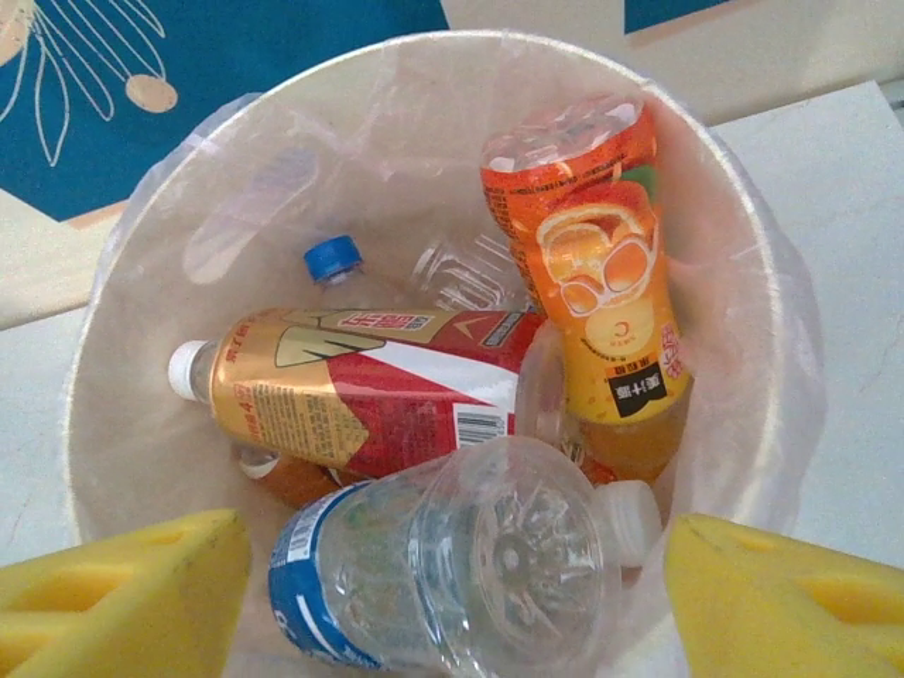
Q1. If a tool sweeps the blue-capped bottle at pixel 336,269 rightward in the camera image, does the blue-capped bottle at pixel 336,269 get closer to the orange-label bottle at pixel 575,208? Format: JSON
A1. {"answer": "yes"}

Q2. In the camera's image, would moving the blue-capped bottle at pixel 336,269 straight to the left head it toward the orange-label bottle at pixel 575,208? Format: JSON
A2. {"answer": "no"}

Q3. Is it false that the blue-capped bottle at pixel 336,269 is closer to the camera than the orange-label bottle at pixel 575,208? Format: JSON
A3. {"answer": "yes"}

